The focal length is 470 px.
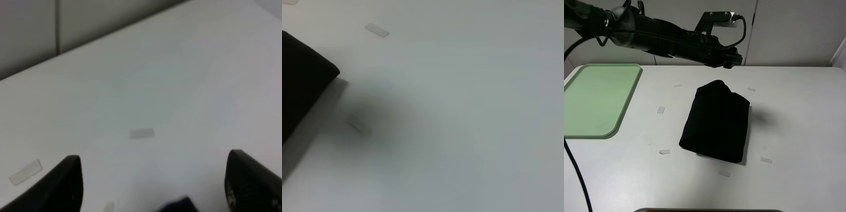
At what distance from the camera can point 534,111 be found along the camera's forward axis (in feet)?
1.588

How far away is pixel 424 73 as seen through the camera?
0.526 meters

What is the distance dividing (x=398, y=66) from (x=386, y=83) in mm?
32

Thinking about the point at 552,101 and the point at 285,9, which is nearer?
the point at 552,101

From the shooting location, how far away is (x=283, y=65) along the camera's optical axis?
17.37 inches

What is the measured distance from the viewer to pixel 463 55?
1.797 feet

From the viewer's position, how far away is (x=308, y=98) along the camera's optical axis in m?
0.466

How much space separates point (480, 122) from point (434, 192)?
0.317ft

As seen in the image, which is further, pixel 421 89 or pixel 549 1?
pixel 549 1

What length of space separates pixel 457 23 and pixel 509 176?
0.784 feet

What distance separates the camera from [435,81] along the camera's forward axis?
517 millimetres

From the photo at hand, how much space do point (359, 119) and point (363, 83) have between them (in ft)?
0.174

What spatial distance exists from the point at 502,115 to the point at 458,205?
0.387 feet

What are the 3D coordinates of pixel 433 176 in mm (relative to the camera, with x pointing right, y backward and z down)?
(9, -426, 64)

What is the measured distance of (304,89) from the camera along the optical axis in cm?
46.1

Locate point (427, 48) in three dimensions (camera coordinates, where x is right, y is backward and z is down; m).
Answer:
(0.005, -0.557, -0.067)

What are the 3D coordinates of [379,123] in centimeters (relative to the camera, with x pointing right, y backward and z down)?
(-4.3, -47.2, 1.7)

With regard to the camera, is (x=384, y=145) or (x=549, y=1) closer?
(x=384, y=145)

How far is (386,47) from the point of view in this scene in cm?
55.7

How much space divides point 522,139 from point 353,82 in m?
0.190

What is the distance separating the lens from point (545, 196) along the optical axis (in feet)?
1.345
